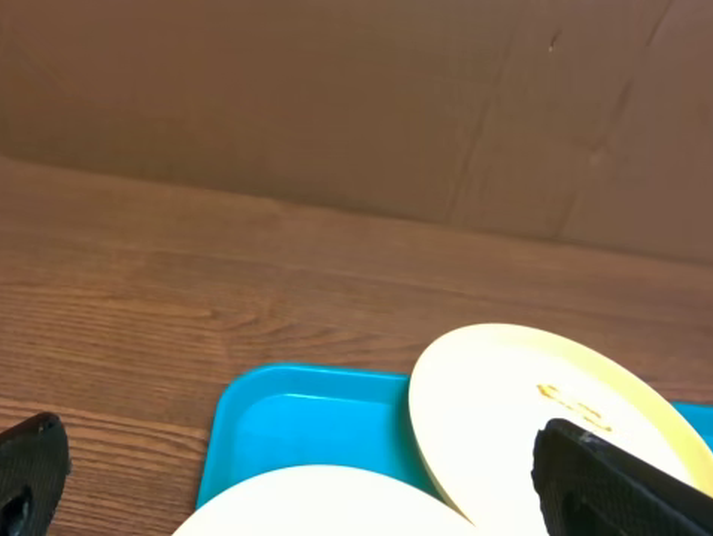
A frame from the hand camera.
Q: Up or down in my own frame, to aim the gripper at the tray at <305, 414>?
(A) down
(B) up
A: (A) down
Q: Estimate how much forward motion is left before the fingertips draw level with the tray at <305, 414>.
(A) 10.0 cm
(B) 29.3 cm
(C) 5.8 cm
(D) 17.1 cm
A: (D) 17.1 cm
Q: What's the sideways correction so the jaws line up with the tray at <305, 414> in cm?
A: right: 0.2 cm
